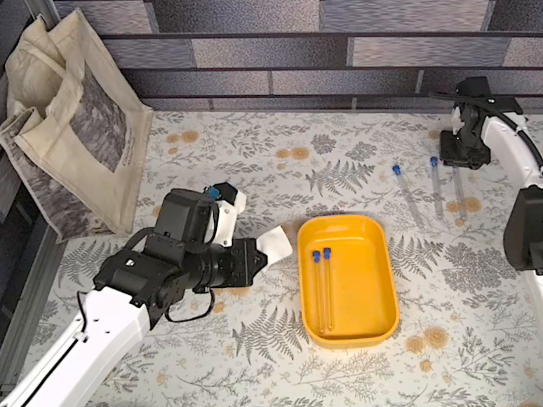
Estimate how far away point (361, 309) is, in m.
0.917
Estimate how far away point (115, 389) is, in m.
0.837
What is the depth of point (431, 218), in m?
1.048
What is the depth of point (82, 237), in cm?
101.3
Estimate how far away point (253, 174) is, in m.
1.123
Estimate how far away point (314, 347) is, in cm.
87.6
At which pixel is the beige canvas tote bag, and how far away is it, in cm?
(75, 131), 91.9 cm
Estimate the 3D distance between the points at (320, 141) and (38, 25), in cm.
62.9
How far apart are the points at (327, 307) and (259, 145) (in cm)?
42.4
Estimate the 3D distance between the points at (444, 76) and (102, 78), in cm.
77.1
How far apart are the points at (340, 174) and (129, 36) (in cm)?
55.0
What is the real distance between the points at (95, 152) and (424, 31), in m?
0.730
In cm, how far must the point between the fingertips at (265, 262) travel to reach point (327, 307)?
18.9
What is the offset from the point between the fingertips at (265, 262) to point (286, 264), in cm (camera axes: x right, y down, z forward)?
2.5, 4.1, 18.4
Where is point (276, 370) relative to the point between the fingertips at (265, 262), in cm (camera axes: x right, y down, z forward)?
1.2, 19.4, 6.2
